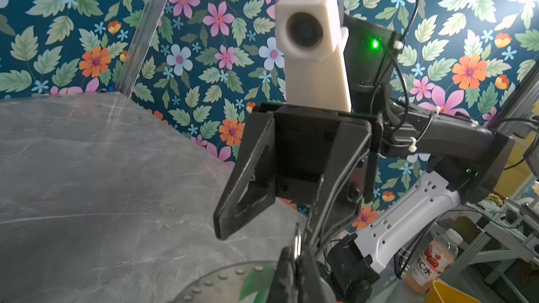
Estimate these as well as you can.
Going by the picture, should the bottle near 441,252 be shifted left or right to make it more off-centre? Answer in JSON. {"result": "right"}
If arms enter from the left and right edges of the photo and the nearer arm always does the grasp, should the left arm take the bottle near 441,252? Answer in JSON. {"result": "no"}
